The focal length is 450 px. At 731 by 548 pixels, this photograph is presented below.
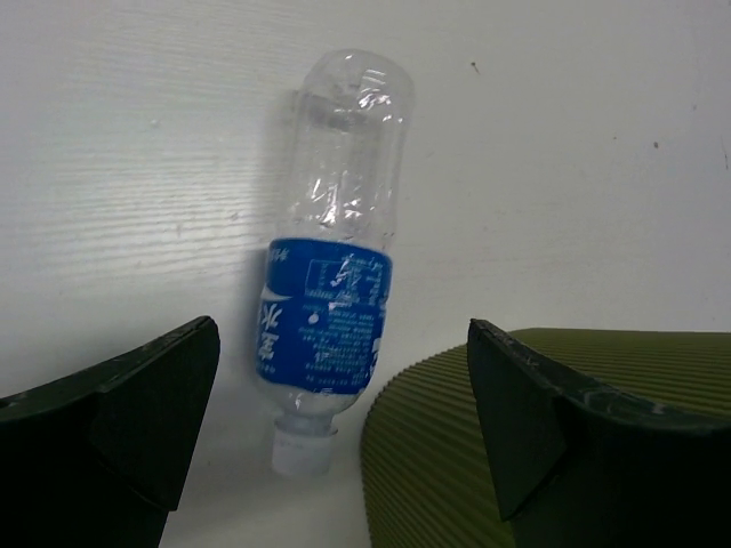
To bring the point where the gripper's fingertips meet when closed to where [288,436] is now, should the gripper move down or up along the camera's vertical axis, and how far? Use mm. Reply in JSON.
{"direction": "down", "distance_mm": 61}

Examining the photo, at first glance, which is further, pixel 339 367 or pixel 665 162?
pixel 665 162

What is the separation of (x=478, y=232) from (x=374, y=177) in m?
0.09

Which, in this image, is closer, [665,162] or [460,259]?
[460,259]

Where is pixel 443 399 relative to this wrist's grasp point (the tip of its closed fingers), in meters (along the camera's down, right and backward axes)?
(0.044, 0.049, -0.076)

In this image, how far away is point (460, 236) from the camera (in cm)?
31.0

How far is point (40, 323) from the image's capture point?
0.687ft

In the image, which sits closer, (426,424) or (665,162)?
(426,424)

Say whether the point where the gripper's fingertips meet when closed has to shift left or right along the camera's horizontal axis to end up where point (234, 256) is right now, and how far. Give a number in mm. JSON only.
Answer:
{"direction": "left", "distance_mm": 62}

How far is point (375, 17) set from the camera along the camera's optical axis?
0.28 meters

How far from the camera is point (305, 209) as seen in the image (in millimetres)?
263

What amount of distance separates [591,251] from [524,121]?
0.393 ft

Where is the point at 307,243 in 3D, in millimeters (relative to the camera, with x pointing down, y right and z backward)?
(-16, -23, -208)

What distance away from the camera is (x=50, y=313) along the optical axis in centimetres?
21.1

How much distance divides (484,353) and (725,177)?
0.48 m

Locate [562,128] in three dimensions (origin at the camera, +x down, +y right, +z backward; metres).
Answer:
(-0.119, 0.163, -0.353)

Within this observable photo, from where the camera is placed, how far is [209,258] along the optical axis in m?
0.24

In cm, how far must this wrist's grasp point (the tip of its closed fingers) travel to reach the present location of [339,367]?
6.1

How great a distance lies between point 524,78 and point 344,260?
0.23 m

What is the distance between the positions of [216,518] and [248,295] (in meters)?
0.12

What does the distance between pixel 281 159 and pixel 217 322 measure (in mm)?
99

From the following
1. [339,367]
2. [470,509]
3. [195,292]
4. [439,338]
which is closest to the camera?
[470,509]

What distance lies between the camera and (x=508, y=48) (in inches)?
13.02

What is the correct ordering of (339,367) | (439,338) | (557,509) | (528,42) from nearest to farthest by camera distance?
(557,509), (339,367), (439,338), (528,42)

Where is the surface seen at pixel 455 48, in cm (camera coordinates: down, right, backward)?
(-16.0, 6.9, -31.0)

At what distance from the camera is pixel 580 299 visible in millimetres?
359

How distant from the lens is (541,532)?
8.8 centimetres
